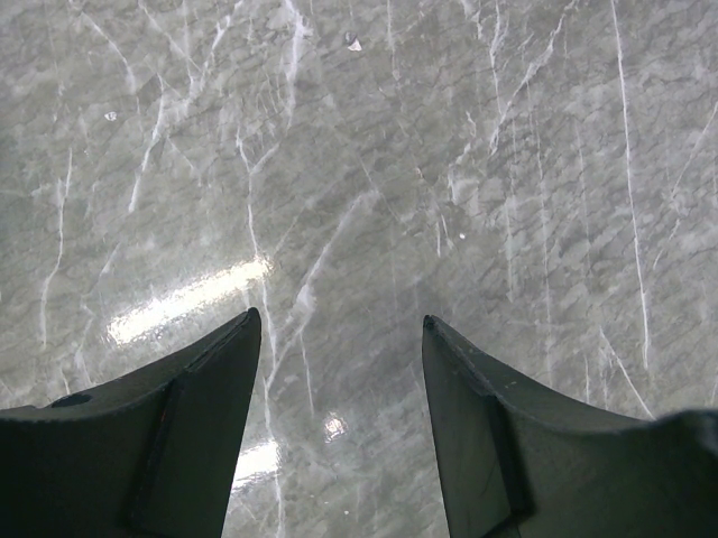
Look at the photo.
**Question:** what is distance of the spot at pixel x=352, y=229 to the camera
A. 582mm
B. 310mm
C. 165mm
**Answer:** B.

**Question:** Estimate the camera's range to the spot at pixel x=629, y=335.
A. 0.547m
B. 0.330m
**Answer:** B.

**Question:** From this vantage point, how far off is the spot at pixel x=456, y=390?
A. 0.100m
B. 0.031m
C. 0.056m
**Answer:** A.

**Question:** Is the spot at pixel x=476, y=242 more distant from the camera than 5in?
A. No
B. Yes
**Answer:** B.

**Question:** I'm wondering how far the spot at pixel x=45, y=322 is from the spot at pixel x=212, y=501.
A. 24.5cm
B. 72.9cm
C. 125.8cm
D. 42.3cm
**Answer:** A.

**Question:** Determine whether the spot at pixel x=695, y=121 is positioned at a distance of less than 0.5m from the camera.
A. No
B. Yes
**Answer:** B.

